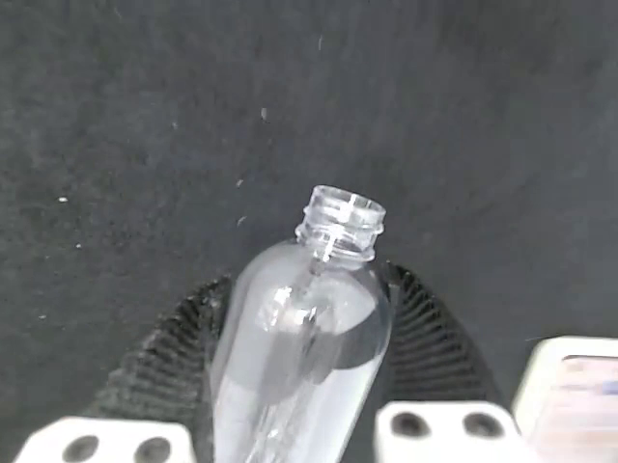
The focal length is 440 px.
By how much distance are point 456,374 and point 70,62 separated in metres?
0.120

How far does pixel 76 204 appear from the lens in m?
0.125

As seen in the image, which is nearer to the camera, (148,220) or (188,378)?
(188,378)

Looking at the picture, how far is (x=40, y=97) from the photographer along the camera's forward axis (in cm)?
11.5

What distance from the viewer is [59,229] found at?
0.126 metres

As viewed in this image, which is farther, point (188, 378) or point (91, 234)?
point (91, 234)

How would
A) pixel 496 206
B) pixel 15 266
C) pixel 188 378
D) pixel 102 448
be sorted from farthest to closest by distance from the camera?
pixel 496 206 > pixel 15 266 > pixel 188 378 > pixel 102 448

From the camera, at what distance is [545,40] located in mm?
149

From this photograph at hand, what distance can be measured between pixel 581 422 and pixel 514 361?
0.206 ft

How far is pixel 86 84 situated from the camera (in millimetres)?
116

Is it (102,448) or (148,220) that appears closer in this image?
(102,448)

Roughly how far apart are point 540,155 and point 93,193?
152 mm

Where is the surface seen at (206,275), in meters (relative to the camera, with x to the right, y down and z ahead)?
(-0.032, 0.016, 0.142)

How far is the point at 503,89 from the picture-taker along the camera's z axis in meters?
0.150

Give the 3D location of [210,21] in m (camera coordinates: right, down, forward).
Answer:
(-0.025, -0.056, 0.120)

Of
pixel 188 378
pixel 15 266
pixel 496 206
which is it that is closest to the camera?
pixel 188 378

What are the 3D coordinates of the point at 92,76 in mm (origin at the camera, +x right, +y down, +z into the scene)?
(-56, -40, 116)

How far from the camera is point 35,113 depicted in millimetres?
116

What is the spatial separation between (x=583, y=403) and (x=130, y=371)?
0.213 m

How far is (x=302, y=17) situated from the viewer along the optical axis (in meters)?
0.126

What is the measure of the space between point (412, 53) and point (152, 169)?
0.287 feet

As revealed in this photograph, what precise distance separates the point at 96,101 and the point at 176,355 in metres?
0.071

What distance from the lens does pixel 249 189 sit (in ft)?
0.449
